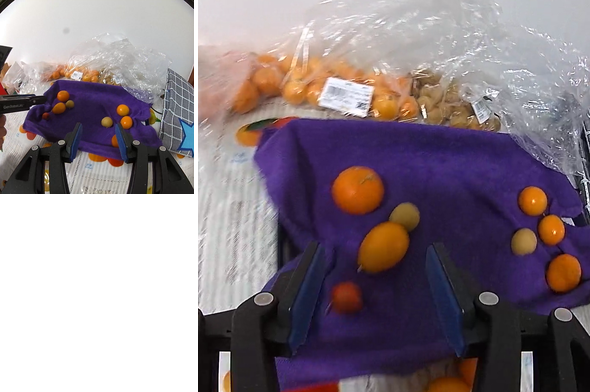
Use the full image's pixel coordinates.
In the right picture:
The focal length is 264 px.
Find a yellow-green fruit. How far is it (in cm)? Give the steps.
Location: (404, 217)
Edges: (394, 208), (419, 222)
Span in pixels = sqrt((419 - 394)^2 + (222 - 208)^2) = 29 px
Physical span ≈ 2.4 cm
Distance from the camera = focal length * physical span / span in pixels = 264 * 2.4 / 29 = 21.8 cm
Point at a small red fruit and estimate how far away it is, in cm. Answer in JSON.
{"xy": [347, 296], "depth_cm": 16.4}
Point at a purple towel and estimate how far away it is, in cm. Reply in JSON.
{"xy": [449, 158], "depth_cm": 28.7}
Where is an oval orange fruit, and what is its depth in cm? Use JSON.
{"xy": [383, 246], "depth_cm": 18.5}
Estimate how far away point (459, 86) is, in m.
0.309
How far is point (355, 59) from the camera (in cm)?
29.8
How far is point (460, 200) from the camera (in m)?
0.258
